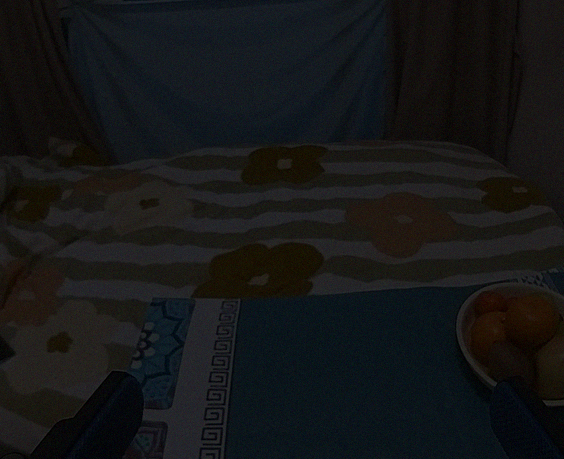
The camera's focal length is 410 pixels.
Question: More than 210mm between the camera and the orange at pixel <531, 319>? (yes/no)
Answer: yes

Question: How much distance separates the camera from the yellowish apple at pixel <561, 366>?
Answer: 322mm

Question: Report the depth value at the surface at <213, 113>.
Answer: 1652mm

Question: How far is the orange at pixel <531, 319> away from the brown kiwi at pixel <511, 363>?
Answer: 51mm

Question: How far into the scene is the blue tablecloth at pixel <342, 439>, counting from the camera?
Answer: 364mm

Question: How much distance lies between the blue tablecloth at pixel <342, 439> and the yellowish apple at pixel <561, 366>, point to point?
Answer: 232mm

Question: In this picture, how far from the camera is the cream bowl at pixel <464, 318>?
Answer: 445mm

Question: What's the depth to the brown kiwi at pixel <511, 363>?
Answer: 350mm

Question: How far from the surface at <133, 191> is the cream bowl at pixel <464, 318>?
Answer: 1039mm

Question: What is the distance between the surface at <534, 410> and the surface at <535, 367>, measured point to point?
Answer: 349mm

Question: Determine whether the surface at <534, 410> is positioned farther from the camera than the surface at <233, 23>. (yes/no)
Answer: no

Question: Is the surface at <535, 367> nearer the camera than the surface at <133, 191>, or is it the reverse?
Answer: the surface at <535, 367>

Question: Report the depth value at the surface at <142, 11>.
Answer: 1422mm

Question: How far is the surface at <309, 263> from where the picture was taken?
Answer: 901mm

